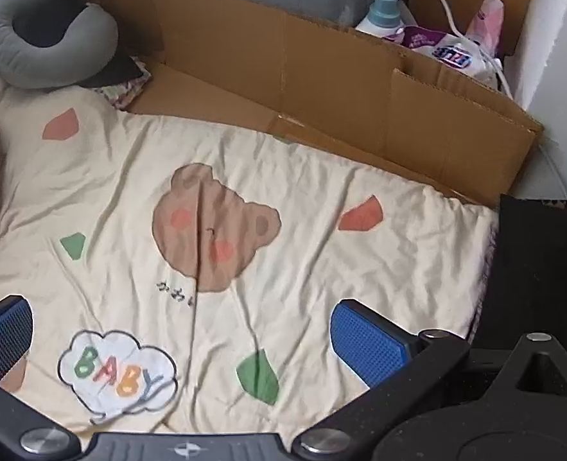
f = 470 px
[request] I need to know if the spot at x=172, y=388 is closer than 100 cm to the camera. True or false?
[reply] True
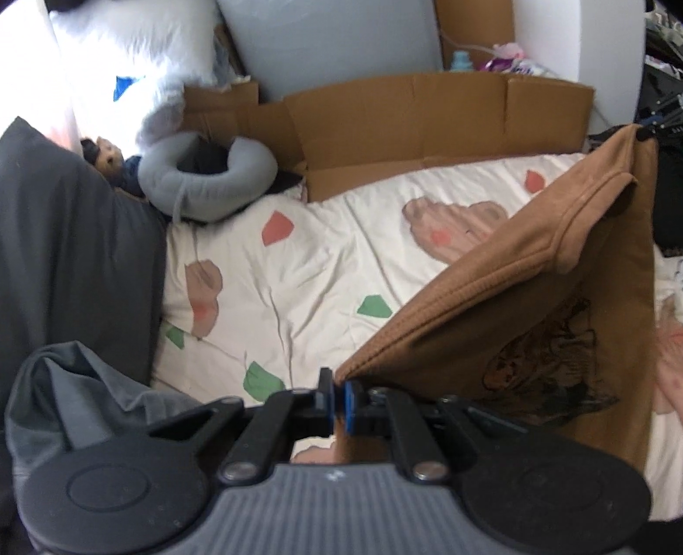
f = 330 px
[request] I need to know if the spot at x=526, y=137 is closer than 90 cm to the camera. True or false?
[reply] True
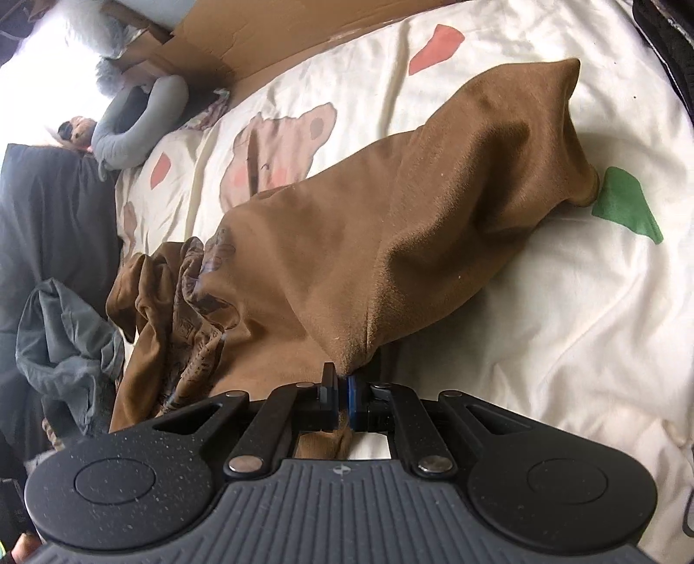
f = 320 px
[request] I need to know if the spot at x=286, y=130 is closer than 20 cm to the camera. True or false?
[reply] False
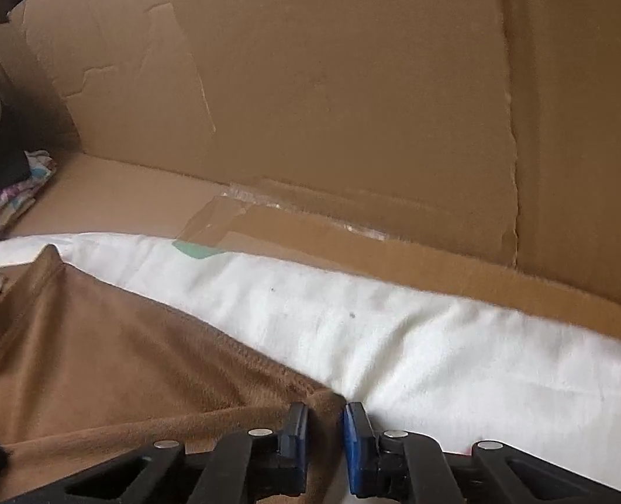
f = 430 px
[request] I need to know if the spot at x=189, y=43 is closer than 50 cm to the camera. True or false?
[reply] True
